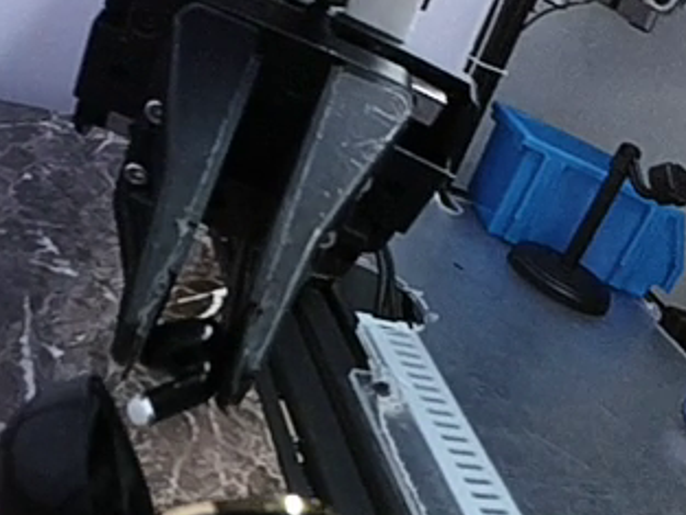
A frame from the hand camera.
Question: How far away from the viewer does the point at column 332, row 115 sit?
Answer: ~164 mm.

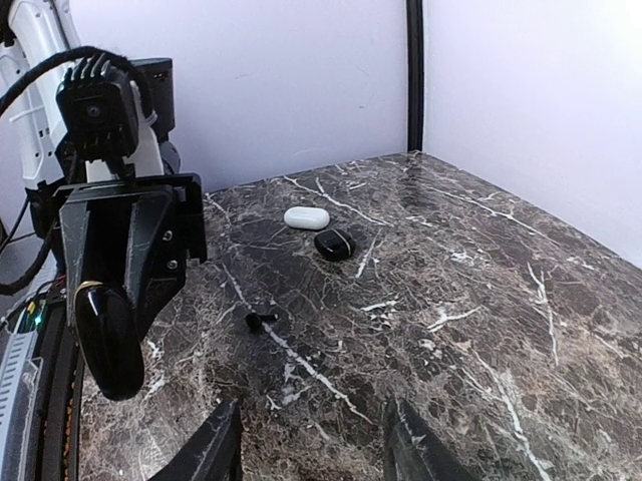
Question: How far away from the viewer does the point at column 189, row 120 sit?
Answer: ~618 mm.

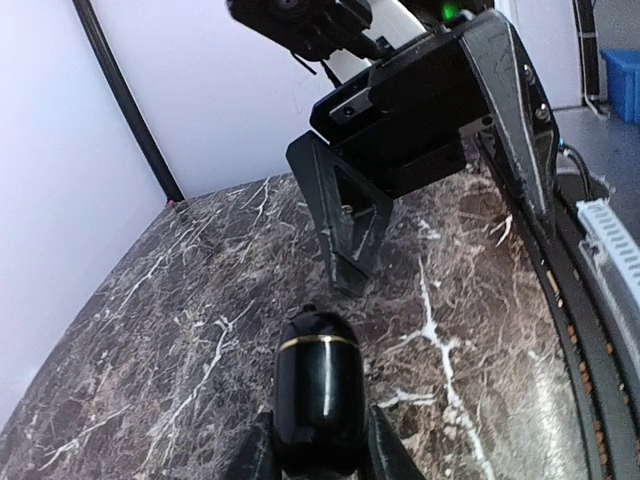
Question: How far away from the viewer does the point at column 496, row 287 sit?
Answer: ~291 mm.

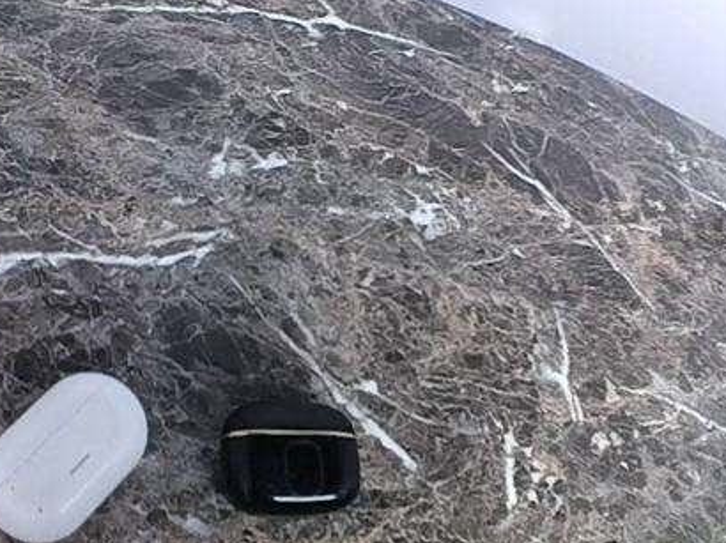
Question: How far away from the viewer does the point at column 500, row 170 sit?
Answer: ~391 mm.

